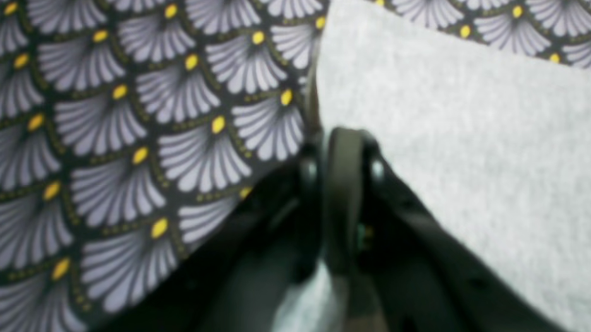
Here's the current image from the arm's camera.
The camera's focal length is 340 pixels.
Operator: how far is it the spot at pixel x=128, y=227 to the spot at pixel x=310, y=316
In meters, please.
Robot: The distance is about 0.066 meters.
Operator: is the camera less than 0.1 meters away from the spot at pixel x=441, y=243
Robot: yes
Operator: Tell me how far into the scene the spot at pixel x=128, y=227 sits, measured from the camera. In meters, please.
Robot: I'd say 0.117 meters.
Operator: Estimate the camera's range to the spot at pixel x=67, y=205. In meters, please.
Robot: 0.120 meters or so.
Operator: Guess how far the spot at pixel x=109, y=231 is from the lens. In meters, please.
Robot: 0.117 meters, roughly.
Operator: I want to know how far the spot at pixel x=310, y=316 is from the camera. In meters, please.
Robot: I'd say 0.097 meters.
Operator: How far away from the viewer does the spot at pixel x=341, y=187 sit? In meters, please.
Robot: 0.102 meters, roughly.
Operator: What's the camera depth reading for the spot at pixel x=312, y=96? In meters, please.
Robot: The camera is 0.132 meters from the spot at pixel x=312, y=96.
